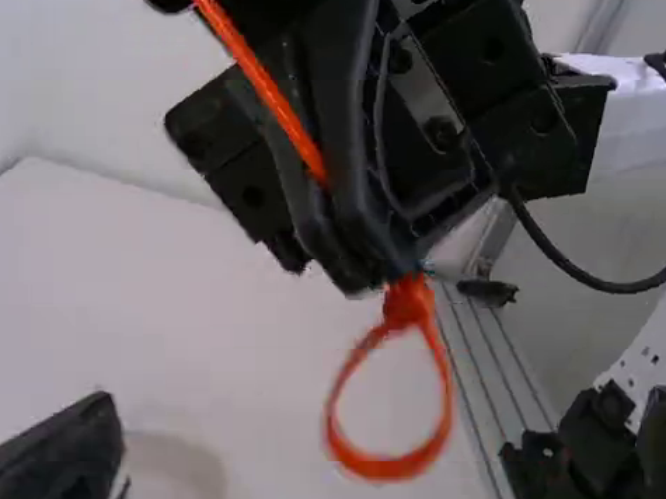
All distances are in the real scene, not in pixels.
- point (x=21, y=16) ↔ point (x=516, y=269) distance: 35 inches.
- d(point (x=77, y=237), point (x=405, y=80)): 28 inches.
- range to point (x=139, y=121): 35 inches.
- point (x=77, y=237) z-depth: 30 inches.
- point (x=405, y=80) depth estimate: 5 inches.
- point (x=445, y=320) vs point (x=516, y=269) closest: Point (x=445, y=320).
